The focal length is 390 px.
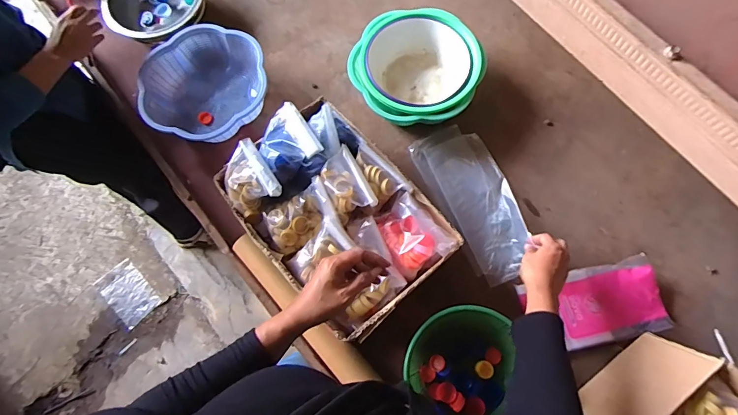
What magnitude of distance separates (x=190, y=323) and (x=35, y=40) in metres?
1.005

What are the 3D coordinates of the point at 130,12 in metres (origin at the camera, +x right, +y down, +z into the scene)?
(-0.543, -0.444, 0.891)

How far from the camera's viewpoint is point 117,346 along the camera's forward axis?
140.0cm

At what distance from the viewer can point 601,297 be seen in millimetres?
701

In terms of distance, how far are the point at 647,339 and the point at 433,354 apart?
0.359m

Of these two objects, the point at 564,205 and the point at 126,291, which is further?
the point at 126,291

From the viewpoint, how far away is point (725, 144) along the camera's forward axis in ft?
1.202

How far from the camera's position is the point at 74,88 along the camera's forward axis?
0.809m

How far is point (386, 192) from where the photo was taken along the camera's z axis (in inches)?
25.96

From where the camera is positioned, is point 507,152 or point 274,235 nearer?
point 274,235

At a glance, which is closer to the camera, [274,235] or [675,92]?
[675,92]

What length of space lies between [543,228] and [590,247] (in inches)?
3.67

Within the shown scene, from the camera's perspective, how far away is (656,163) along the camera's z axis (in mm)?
777

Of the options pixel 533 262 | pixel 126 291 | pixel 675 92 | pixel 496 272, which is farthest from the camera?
pixel 126 291

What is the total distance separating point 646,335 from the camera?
2.192ft

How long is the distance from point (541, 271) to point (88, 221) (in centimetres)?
160.2

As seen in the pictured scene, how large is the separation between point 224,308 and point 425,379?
0.982 metres

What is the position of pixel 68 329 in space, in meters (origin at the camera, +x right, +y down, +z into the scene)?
(-1.080, 0.437, 1.409)

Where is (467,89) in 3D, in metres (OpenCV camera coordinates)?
(0.193, -0.231, 0.770)

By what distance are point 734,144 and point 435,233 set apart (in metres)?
0.371

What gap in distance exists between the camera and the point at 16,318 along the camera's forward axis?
1.368 m

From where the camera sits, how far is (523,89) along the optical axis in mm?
860

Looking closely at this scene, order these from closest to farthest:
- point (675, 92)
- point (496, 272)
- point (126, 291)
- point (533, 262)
point (675, 92), point (533, 262), point (496, 272), point (126, 291)
